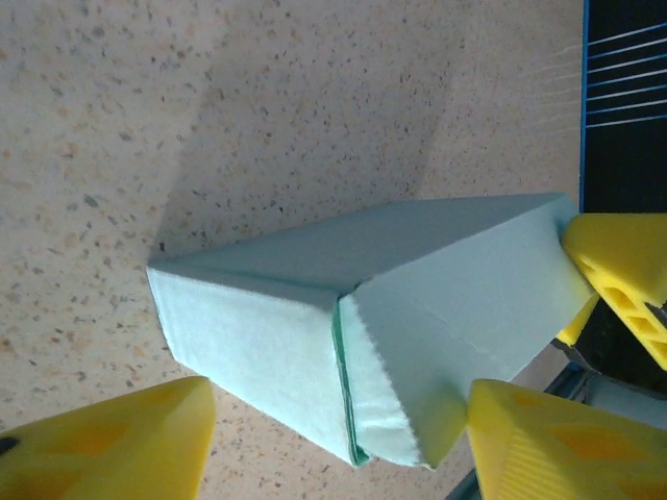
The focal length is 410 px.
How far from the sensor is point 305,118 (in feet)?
0.669

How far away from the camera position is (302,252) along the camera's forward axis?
0.136 metres

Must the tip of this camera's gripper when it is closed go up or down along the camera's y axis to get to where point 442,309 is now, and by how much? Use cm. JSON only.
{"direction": "up", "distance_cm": 1.9}

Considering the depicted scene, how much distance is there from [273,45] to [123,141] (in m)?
0.085

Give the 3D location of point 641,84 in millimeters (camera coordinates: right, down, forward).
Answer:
(398, -213, 519)

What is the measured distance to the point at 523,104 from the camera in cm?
39.3

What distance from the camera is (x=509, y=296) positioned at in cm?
12.6

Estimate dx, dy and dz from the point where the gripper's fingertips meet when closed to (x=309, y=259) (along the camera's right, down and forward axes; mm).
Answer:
(-9, -31, 30)

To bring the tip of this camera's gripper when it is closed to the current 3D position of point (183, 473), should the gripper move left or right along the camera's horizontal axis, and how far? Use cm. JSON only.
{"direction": "left", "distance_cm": 3.0}

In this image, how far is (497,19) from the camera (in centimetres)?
34.4

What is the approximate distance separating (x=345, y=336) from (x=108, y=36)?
0.134 meters

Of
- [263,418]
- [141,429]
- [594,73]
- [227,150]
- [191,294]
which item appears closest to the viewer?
[141,429]

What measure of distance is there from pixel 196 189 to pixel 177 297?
0.160 ft

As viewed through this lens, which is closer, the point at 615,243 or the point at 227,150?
the point at 615,243

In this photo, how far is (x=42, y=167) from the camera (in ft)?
0.423

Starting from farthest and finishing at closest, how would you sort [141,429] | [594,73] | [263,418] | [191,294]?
[594,73] → [263,418] → [191,294] → [141,429]

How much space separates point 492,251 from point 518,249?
0.055ft

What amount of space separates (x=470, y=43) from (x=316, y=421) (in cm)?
31.5

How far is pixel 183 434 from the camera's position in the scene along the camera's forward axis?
0.255 ft

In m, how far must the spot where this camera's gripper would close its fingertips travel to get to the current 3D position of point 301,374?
0.012

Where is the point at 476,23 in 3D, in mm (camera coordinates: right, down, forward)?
(114, -180, 320)

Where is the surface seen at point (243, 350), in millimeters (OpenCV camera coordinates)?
(-26, 29, 117)

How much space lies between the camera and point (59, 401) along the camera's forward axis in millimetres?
136

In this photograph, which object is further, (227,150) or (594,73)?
(594,73)

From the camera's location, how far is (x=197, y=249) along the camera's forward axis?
0.550 ft

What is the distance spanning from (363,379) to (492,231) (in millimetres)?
68

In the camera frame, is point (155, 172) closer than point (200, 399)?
No
